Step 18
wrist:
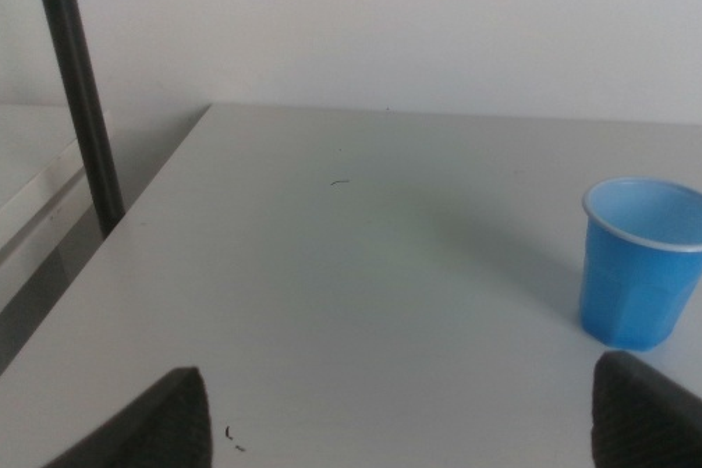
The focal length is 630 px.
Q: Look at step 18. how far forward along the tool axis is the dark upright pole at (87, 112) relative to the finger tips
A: 32.3 cm.
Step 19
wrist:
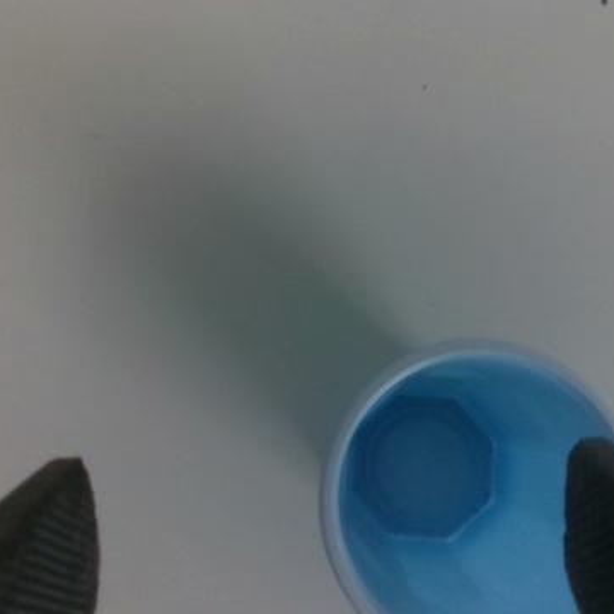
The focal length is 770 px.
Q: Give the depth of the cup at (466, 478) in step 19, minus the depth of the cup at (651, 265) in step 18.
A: -6.5 cm.
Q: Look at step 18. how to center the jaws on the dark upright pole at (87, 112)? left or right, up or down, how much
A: 20.1 cm to the left, 0.4 cm up.
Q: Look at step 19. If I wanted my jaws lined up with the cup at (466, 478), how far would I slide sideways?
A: 4.6 cm to the right.
